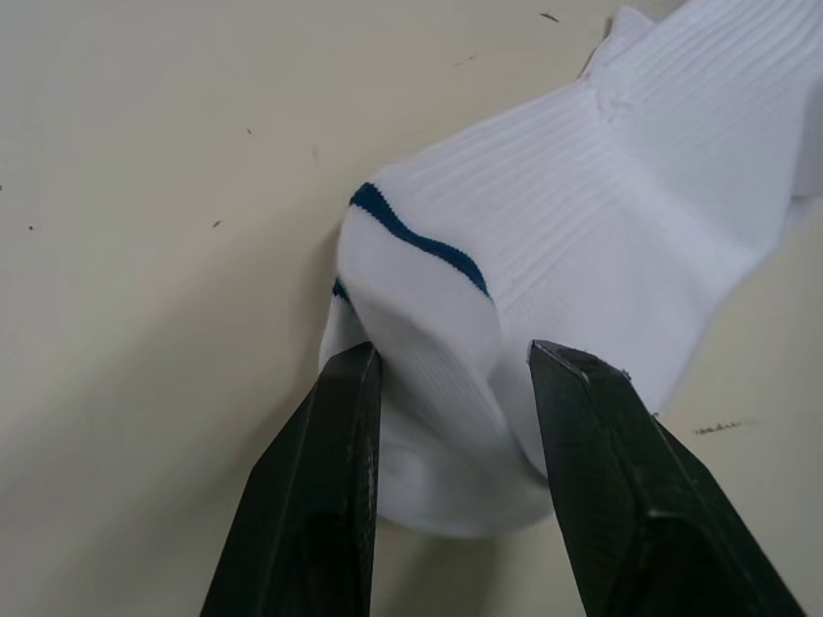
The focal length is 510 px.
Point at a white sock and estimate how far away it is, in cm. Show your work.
Position in the image: (589, 219)
Endpoints: (479, 125), (690, 354)
Apparent span = sqrt((690 - 479)^2 + (354 - 125)^2) = 311 px
Physical span: about 7.7 cm
Depth = focal length * physical span / apparent span = 510 * 7.7 / 311 = 12.6 cm
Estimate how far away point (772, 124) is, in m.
0.16
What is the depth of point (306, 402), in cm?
7.3
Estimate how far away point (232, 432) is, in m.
0.10
